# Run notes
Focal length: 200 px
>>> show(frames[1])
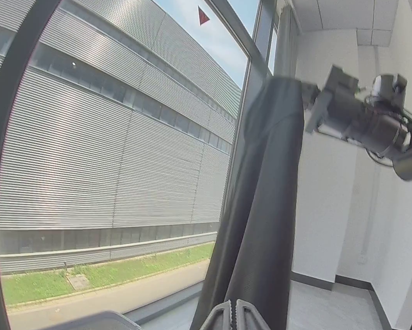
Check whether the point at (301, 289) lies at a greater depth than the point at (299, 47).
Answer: no
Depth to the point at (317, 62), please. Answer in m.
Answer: 1.90
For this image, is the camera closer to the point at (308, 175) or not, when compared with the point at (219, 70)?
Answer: no
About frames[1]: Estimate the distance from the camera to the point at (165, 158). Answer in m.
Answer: 0.99
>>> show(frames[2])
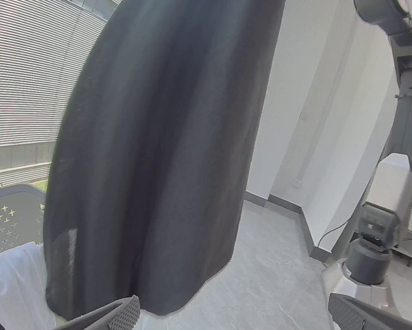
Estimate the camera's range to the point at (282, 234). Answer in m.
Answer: 1.42
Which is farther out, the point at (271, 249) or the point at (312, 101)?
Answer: point at (312, 101)
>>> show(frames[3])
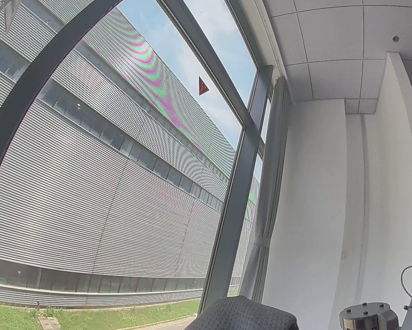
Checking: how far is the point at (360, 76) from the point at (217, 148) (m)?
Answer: 1.89
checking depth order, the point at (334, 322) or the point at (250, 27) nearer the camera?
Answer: point at (334, 322)
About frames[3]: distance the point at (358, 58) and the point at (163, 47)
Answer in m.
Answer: 1.96
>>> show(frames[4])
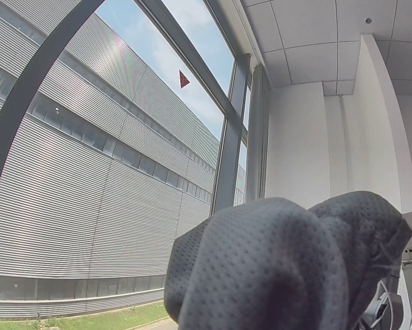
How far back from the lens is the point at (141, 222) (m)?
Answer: 0.94
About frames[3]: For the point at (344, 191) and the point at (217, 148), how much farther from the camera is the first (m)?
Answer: 0.25
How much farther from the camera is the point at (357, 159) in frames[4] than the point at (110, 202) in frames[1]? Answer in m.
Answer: 1.09
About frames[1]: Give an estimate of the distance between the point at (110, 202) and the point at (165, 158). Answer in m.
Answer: 0.34
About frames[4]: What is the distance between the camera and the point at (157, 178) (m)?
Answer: 1.06
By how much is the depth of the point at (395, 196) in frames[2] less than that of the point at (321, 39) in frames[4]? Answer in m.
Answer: 1.59
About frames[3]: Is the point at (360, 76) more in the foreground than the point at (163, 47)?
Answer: no
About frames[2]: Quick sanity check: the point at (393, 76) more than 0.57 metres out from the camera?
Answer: yes
